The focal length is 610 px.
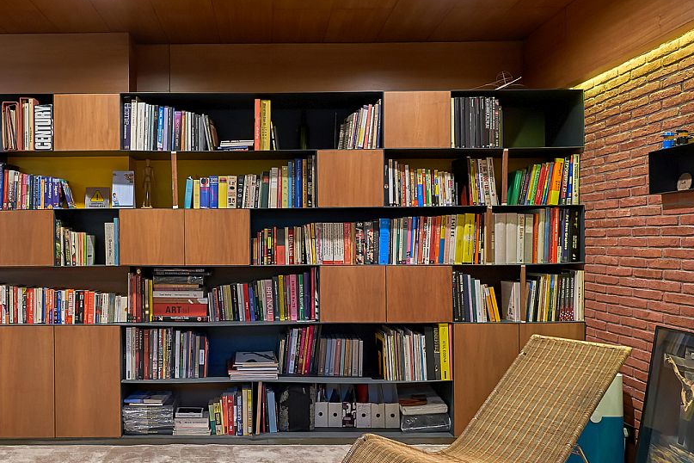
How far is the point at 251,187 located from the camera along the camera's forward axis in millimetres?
3955

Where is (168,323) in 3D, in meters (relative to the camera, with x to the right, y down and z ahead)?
(-1.17, 0.60, 3.82)

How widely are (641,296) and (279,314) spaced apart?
2.04 meters

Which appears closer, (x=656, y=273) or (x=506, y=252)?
(x=656, y=273)

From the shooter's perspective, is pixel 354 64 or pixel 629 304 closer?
pixel 629 304

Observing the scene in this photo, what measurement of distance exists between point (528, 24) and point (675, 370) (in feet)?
7.69

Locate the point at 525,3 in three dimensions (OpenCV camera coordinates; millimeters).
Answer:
(1019, -1349, 3992)

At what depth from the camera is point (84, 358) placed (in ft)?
12.0

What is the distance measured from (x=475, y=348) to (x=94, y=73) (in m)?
3.09

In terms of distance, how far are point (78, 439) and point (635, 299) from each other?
3.41m

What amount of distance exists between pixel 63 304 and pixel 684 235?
3.48 m

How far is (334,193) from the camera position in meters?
3.97

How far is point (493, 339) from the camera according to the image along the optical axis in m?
4.10

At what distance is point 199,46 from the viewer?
4.27 metres

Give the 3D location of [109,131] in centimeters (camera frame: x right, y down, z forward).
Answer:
(-153, -65, 375)

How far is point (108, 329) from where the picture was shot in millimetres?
3688

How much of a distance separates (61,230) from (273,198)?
4.55 ft

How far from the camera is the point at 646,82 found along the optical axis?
3.69m

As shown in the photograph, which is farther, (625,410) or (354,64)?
(354,64)

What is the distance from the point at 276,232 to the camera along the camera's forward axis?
13.2 ft

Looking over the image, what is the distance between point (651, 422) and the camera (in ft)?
10.9
